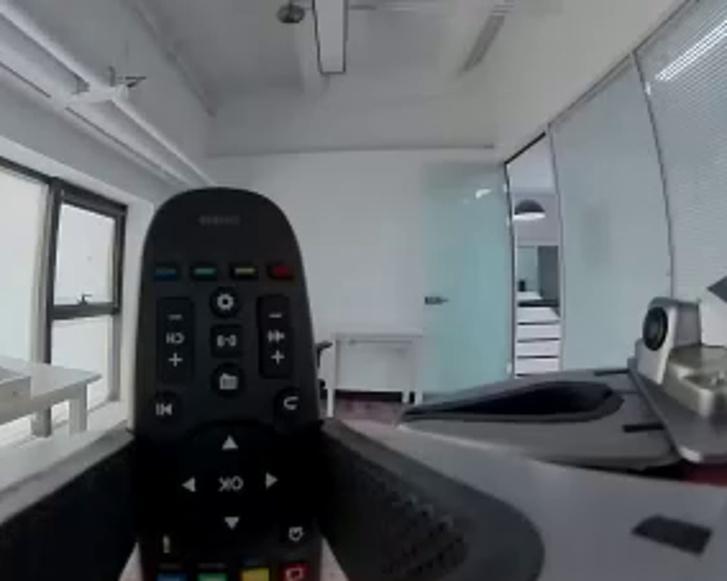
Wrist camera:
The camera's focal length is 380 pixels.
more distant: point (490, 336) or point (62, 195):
Point (490, 336).
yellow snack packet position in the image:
No yellow snack packet in this image.
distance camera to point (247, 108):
3.75 m.
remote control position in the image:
(223, 362)
